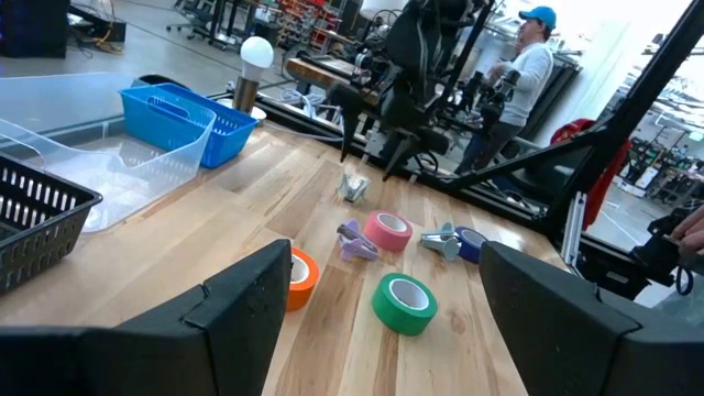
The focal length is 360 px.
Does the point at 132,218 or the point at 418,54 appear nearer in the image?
the point at 132,218

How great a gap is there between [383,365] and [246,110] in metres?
0.554

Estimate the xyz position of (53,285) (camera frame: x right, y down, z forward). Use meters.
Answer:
(-0.216, 0.060, 0.253)

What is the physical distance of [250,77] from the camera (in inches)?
26.10

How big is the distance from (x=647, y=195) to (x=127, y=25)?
657.0cm

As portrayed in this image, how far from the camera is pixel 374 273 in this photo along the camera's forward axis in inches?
16.23

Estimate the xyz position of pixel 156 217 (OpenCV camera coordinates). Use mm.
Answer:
(-200, 16, 358)

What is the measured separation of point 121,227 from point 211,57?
17.702ft

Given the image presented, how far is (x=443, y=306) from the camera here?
40.6 cm

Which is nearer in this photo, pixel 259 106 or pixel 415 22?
pixel 415 22

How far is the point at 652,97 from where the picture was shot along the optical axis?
630 mm

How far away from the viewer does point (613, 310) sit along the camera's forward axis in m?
0.064

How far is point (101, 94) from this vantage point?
422 mm

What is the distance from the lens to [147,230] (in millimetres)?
338

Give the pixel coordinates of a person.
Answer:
(532, 55)

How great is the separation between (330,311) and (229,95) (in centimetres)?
57.7

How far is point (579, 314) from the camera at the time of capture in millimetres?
66

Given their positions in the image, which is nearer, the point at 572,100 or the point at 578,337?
the point at 578,337
